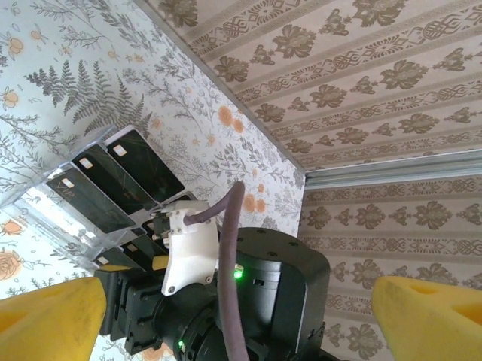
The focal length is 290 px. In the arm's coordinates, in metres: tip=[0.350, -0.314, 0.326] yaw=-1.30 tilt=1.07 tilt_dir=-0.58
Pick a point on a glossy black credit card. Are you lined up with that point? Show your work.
Glossy black credit card: at (71, 184)
Where the gripper would land if it went straight down: left of the image
Offset right in the image ≈ 0.050 m
Offset up in the image ≈ 0.065 m
Image right, in the arm's axes = (cos(yaw), sin(yaw)) = (cos(-1.30), sin(-1.30)) = (0.267, -0.964)
Image up, in the arm's axes = (-sin(yaw), cos(yaw)) = (0.964, 0.267)
Move = offset right * image right + offset up * image up = 0.050 * (0.267, -0.964) + 0.065 * (0.964, 0.267) = (0.076, -0.031) m
New position = tip + move = (0.350, -0.314) + (0.076, -0.031) = (0.426, -0.345) m
Distance to move = sqrt(0.076^2 + (-0.031)^2) = 0.082 m
Lined up (within 0.02 m)? 0.082 >= 0.02, so no
